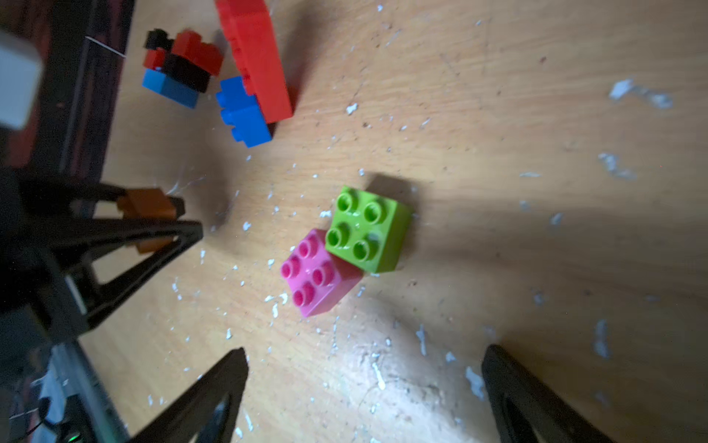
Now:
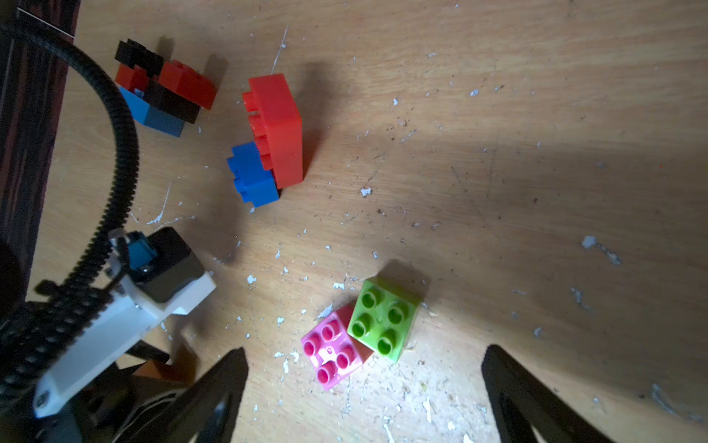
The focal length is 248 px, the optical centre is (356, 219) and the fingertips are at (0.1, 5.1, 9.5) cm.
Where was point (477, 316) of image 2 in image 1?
[477, 215]
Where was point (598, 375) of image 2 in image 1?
[647, 261]
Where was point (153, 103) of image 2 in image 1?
[168, 73]
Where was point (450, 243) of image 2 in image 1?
[441, 138]
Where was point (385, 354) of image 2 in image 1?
[360, 259]
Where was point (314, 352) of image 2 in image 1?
[291, 274]
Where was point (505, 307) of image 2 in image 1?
[512, 197]
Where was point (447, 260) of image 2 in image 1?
[438, 158]
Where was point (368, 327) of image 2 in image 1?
[346, 236]
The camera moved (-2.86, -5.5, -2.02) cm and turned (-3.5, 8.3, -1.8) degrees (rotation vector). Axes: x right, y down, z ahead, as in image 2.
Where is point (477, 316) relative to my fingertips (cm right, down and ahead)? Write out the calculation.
Match in image 1: (477, 215)
Lens distortion: small
With the camera's turn undone = (477, 215) rotated by (3.5, -8.3, 1.8) degrees = (436, 204)
Disparity in y = 204 - 316 = -112 px
Pixels from centre = 204 - 219 = -15 px
Depth = (focal length * move down - pixels from centre * move ahead) / disparity = (248 * (-5.5) - (-15) * (-2.02)) / (-112) = (-1364 - 30.3) / (-112) = -1394.3 / (-112) = 12.4 cm
Right of the camera ≈ 6.0 cm
Down from the camera ≈ 4.5 cm
Offset = (right, down, depth) - fingertips = (6.0, 4.5, 12.4) - (0.1, 5.1, 9.5) = (5.9, -0.6, 2.9) cm
Would closing now pinch that exact spot? no
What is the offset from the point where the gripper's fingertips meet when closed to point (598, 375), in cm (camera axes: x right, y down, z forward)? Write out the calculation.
Match in image 1: (647, 261)
Lens distortion: small
With the camera's turn undone = (647, 261) rotated by (3.5, -8.3, 1.8) degrees = (571, 248)
Disparity in y = 248 - 375 = -127 px
Pixels from centre = 248 - 219 = 29 px
Depth = (focal length * move down - pixels from centre * move ahead) / disparity = (248 * (-5.5) - 29 * (-2.02)) / (-127) = (-1364 - (-58.58)) / (-127) = -1305.42 / (-127) = 10.3 cm
Right of the camera ≈ 10.1 cm
Down from the camera ≈ 6.1 cm
Offset = (right, down, depth) - fingertips = (10.1, 6.1, 10.3) - (0.1, 5.1, 9.5) = (10.0, 1.0, 0.8) cm
Would closing now pinch that exact spot? no
